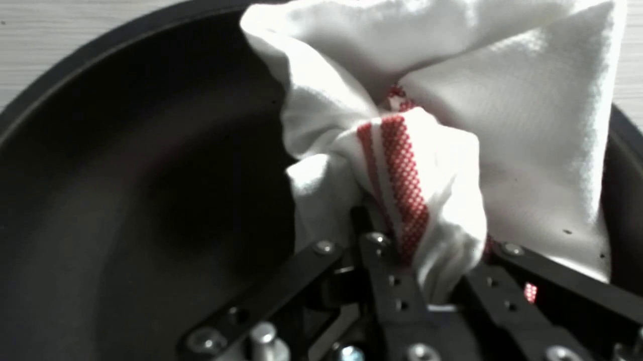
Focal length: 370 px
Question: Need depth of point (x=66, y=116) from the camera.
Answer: That's 6.1 inches.

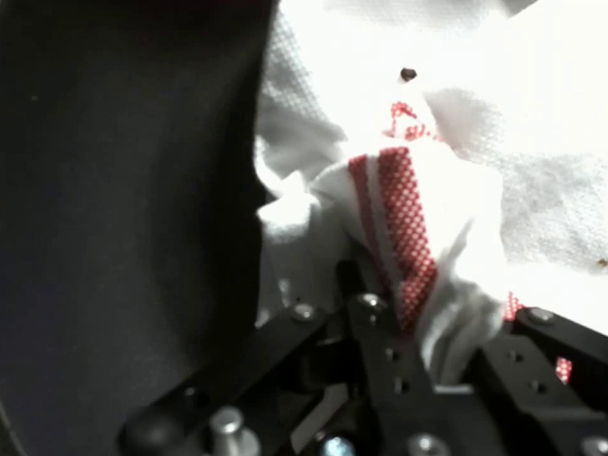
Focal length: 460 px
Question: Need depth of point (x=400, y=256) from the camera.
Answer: That's 4.9 inches.

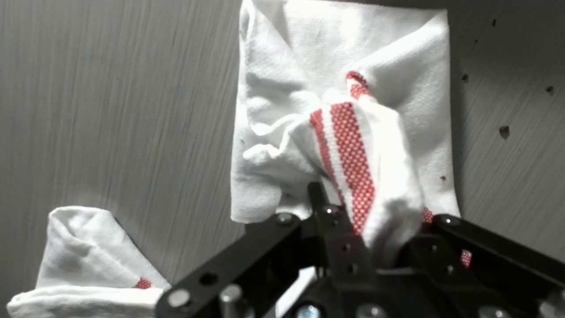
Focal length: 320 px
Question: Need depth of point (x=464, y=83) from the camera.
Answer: That's 7.7 inches.

